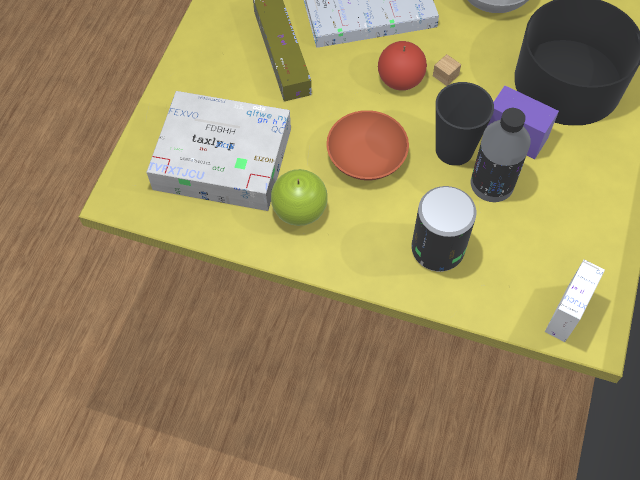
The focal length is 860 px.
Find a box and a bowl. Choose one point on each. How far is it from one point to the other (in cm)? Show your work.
Box: at (283, 49), depth ≈ 130.6 cm
Bowl: at (367, 145), depth ≈ 126.3 cm
Difference across the image ≈ 19.7 cm
Depth difference = 130.6 − 126.3 = 4.3 cm
Distance = √(difference across the image² + depth difference²) = √(19.7² + 4.3²) = 20.2 cm
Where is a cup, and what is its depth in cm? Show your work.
Location: (460, 112)
Edge pixels: (464, 82), (464, 163)
Apparent size = 163 − 82 = 81 px
Actual size ≈ 11.8 cm
Depth = focal length × actual size / apparent size = 860 × 11.8 / 81 = 125.3 cm
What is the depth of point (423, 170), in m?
1.247
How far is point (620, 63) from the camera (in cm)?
130.9
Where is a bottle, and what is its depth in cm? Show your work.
Location: (501, 157)
Edge pixels: (480, 147), (523, 161)
Apparent size = √((523 − 480)² + (161 − 147)²) = 45 px
Actual size ≈ 5.9 cm
Depth = focal length × actual size / apparent size = 860 × 5.9 / 45 = 112.8 cm
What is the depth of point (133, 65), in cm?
250.4
